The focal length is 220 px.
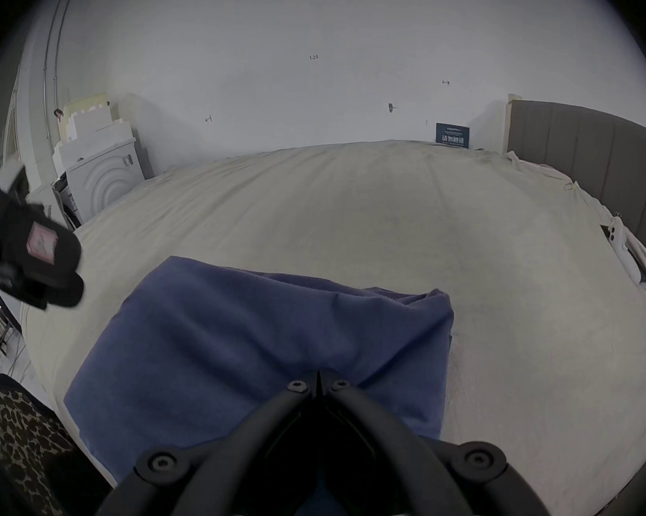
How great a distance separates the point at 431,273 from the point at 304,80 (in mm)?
1111

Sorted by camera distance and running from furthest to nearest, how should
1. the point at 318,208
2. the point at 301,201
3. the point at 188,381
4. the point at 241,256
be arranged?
the point at 301,201 → the point at 318,208 → the point at 241,256 → the point at 188,381

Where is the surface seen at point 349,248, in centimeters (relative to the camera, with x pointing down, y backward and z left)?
(-1.0, -22.6, -2.7)

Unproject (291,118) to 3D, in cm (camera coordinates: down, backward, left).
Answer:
(-70.4, -97.4, 15.5)

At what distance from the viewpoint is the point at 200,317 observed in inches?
5.30

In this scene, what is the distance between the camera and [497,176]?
402 mm

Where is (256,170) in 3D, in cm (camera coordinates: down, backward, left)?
(-24.1, -56.2, 17.8)

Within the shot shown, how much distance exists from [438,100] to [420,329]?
3.744 feet

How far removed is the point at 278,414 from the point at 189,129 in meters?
1.535

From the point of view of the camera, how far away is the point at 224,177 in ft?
1.818

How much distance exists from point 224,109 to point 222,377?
1.337 metres

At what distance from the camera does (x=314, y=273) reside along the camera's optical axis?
20.1 centimetres

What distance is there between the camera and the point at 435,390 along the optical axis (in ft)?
0.308

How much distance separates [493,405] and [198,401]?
18.0 centimetres

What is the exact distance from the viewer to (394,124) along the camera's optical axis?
909 mm

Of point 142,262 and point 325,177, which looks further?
point 325,177

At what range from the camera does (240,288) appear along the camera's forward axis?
0.480 feet

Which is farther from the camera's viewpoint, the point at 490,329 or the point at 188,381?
the point at 490,329

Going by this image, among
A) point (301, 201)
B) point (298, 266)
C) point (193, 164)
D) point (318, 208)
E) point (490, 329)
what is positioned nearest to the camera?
point (490, 329)

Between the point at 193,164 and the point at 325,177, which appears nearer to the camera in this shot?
the point at 325,177

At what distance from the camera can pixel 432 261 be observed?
0.645 ft

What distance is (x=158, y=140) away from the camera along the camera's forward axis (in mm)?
1115

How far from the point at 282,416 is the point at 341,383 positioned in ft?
0.099
